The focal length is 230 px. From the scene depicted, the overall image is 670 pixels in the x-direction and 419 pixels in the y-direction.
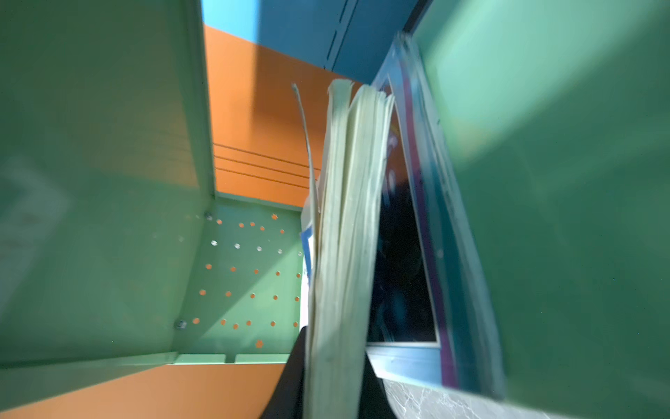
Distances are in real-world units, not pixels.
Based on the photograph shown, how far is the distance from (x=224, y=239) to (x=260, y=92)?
212mm

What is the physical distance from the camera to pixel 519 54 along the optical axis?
0.08 meters

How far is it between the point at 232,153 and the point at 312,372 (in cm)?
46.5

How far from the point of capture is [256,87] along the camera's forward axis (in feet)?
1.16

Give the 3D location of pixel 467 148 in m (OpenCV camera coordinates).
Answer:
(0.060, -0.022, 0.100)

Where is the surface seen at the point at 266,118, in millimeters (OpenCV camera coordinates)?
(-102, -135, 400)

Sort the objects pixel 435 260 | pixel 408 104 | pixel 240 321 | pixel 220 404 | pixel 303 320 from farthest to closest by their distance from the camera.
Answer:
pixel 220 404 > pixel 303 320 > pixel 240 321 > pixel 408 104 > pixel 435 260

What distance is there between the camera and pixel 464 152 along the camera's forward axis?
0.10m

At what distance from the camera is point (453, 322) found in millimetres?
89

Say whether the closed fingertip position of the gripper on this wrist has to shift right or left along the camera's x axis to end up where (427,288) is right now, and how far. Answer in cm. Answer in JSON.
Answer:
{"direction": "right", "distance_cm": 4.6}

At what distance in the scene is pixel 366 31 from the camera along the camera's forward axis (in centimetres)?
29.3

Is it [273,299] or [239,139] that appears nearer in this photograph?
[273,299]

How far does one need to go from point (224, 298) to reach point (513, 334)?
0.30 m

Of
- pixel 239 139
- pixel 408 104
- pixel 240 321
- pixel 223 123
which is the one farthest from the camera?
pixel 239 139

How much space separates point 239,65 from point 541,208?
1.202 ft

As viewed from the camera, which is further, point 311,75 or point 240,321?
point 311,75

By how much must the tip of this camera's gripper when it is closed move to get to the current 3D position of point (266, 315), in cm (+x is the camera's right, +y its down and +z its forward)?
(-7.7, 8.5, 20.9)

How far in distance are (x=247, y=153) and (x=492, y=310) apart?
18.18 inches

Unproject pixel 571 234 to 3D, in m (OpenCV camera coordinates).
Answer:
(0.066, 0.008, 0.063)

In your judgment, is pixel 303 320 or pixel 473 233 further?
pixel 303 320

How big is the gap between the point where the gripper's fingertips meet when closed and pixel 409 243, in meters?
0.06

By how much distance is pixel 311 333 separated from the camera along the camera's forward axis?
0.228ft

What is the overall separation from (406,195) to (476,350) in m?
0.07

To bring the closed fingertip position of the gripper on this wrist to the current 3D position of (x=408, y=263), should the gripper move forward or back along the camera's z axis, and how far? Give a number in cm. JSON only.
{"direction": "forward", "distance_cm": 2.6}

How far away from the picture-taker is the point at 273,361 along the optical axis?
275 mm

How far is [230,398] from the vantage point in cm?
61.2

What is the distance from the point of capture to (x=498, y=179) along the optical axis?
8.5 cm
